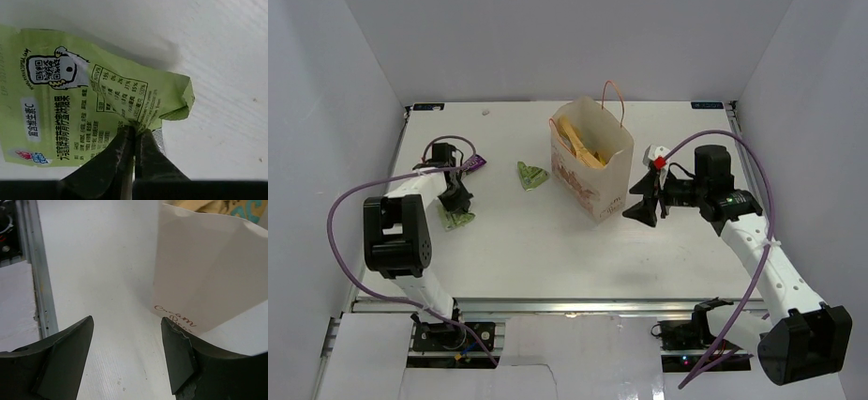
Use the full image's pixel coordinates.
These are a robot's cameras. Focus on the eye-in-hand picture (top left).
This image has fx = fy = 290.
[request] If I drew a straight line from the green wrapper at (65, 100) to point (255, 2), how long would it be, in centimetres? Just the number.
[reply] 10.1
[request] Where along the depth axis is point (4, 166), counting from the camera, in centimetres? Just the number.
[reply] 17.0
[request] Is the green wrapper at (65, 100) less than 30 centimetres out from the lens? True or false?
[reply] true
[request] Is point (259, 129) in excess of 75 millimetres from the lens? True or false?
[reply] true
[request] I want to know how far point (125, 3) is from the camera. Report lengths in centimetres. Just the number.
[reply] 12.4
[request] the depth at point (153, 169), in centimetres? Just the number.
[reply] 8.9
